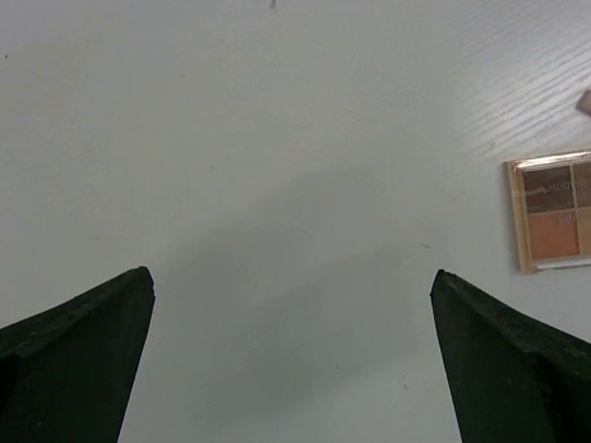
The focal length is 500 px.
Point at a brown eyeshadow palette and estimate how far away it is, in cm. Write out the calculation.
Position in the image: (580, 213)
Edge pixels: (571, 152), (585, 264)
Apparent size = sqrt((585 - 571)^2 + (264 - 152)^2) = 113 px
True size ≈ 6.4 cm
Depth = focal length * true size / apparent size = 500 * 6.4 / 113 = 28.3 cm
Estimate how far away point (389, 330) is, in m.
0.319
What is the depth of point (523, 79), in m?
0.285
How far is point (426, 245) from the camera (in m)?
0.308
